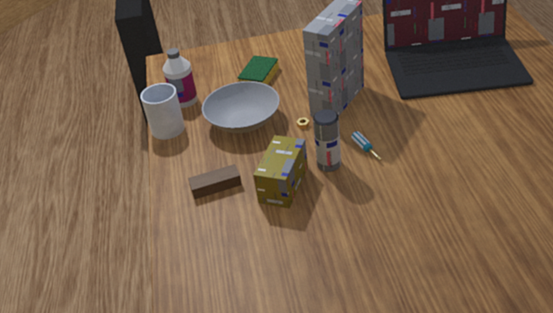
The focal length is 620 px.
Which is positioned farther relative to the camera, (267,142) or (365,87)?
(365,87)

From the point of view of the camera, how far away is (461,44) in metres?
1.640

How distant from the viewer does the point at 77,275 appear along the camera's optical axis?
90.86 inches

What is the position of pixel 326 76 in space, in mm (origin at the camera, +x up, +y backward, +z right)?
(179, -1388, 111)

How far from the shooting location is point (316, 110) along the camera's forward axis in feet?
4.825

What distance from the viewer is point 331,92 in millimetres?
1411

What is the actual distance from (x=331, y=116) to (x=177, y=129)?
41.1 centimetres

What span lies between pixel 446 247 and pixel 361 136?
34.2 cm

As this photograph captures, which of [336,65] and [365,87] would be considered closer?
[336,65]

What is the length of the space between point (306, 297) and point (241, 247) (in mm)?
175

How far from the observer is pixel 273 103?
1.498 meters

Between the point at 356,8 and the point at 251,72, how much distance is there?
0.345 m

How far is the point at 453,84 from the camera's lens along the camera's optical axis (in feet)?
4.957

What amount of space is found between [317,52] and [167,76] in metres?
0.394

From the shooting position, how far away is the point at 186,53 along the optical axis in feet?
5.852

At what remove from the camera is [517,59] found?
156.2cm

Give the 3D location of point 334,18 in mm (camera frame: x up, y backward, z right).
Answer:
(303, -1367, 127)

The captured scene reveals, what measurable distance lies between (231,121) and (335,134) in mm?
327

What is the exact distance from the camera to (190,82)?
1.550 m

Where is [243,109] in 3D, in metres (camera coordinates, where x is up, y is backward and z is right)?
(0.116, -1.540, -0.081)
